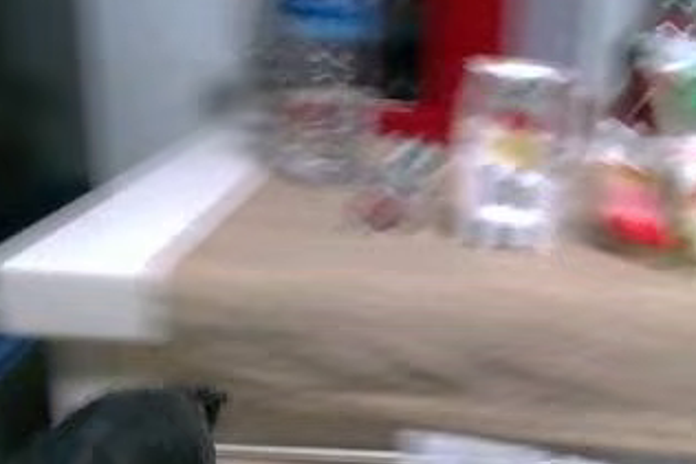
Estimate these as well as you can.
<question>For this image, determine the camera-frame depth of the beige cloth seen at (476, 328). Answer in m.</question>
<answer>0.437 m</answer>
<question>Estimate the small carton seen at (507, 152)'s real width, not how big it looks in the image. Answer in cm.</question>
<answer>6.5 cm</answer>
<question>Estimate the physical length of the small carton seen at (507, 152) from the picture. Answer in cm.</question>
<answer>10.4 cm</answer>
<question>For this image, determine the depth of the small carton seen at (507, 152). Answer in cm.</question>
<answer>48.5 cm</answer>
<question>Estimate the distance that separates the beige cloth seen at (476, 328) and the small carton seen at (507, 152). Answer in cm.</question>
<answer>10.7 cm</answer>
